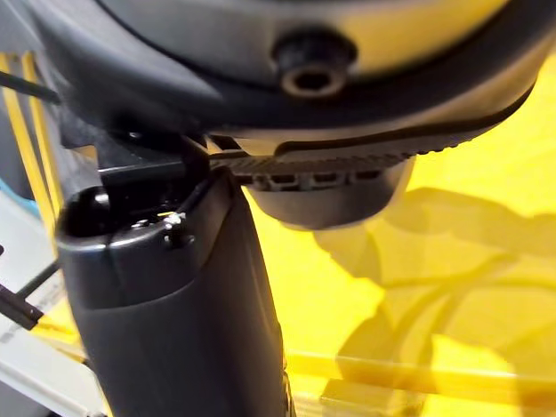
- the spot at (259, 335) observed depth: 0.07 m
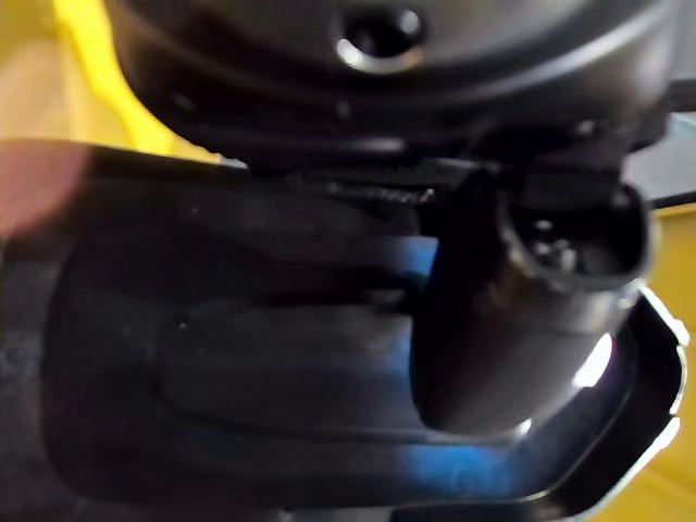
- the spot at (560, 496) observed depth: 0.14 m
